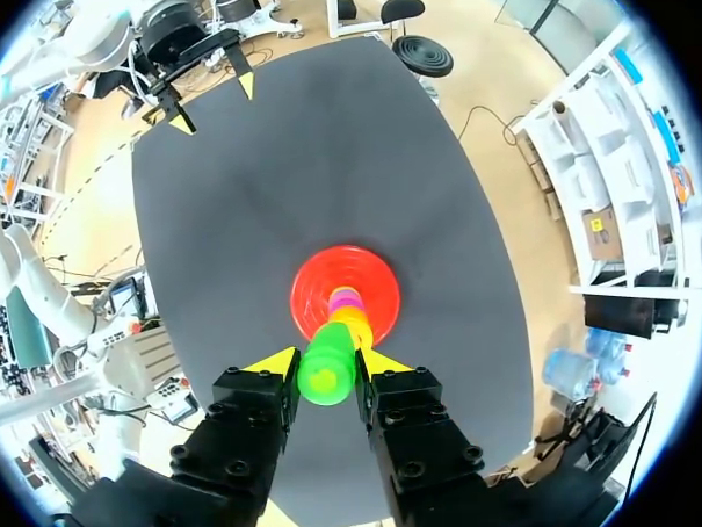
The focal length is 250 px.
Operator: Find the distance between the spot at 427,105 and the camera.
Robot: 399 millimetres from the camera.
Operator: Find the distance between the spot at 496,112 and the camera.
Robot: 1132 millimetres from the camera.
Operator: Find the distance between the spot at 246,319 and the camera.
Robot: 384 millimetres from the camera.
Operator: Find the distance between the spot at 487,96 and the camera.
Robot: 1135 millimetres from the camera.
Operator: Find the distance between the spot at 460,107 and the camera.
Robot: 1145 millimetres from the camera.
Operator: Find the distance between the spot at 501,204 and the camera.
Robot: 1128 millimetres from the camera.
